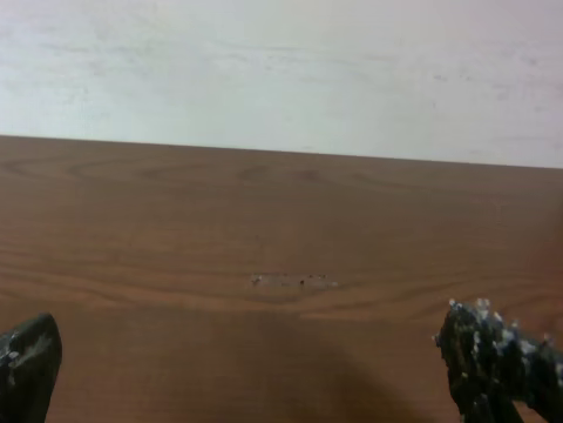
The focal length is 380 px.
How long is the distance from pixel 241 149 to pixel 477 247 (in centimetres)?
35.5

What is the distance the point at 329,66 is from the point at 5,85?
0.487 meters

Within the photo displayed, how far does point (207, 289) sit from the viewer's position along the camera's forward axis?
0.340 m

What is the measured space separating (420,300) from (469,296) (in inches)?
1.98

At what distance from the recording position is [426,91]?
1.932ft

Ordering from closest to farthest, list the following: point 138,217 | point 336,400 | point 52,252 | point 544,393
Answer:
1. point 544,393
2. point 336,400
3. point 52,252
4. point 138,217

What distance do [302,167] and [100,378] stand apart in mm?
404

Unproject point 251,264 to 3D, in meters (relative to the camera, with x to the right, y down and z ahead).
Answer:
(-0.031, 0.053, 0.376)

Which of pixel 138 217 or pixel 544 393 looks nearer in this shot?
pixel 544 393

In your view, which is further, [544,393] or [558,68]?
[558,68]

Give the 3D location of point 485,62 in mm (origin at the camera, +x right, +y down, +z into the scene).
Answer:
(290, -213, 576)

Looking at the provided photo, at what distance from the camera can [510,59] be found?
1.892 ft

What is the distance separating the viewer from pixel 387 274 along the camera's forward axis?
390mm

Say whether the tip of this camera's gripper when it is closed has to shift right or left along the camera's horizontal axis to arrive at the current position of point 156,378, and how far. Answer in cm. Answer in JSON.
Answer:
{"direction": "left", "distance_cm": 7.8}

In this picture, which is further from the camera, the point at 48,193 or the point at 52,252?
the point at 48,193

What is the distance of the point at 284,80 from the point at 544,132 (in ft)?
1.365

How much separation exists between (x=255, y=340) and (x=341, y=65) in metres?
0.420

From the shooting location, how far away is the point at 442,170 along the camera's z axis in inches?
24.40

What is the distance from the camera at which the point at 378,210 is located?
49.5 cm

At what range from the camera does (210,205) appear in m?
0.462

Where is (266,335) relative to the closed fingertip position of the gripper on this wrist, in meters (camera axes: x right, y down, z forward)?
(-0.002, 0.065, 0.211)

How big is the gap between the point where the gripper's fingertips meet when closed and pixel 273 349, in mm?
214

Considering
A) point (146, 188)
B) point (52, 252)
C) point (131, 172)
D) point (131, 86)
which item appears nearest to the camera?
point (52, 252)

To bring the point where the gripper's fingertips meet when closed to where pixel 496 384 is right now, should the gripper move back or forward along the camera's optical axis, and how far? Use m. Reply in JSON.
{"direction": "back", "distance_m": 0.019}

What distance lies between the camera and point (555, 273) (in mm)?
424

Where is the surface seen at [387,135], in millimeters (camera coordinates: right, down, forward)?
(164, -119, 619)

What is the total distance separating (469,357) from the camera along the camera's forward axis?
8.3 centimetres
